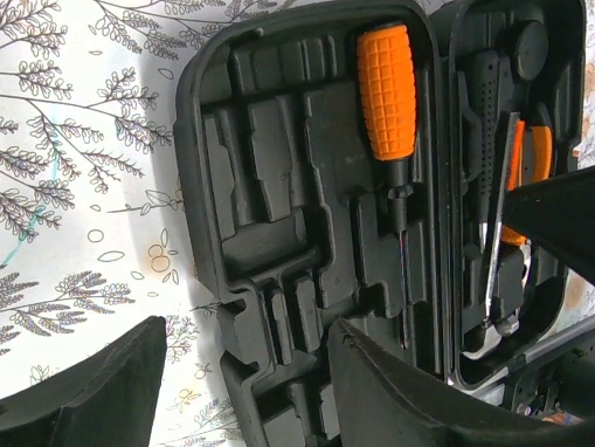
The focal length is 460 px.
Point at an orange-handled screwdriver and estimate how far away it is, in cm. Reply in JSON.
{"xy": [388, 88], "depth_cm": 21.9}
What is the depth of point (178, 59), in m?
0.192
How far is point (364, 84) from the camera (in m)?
0.224
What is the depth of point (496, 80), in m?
0.274
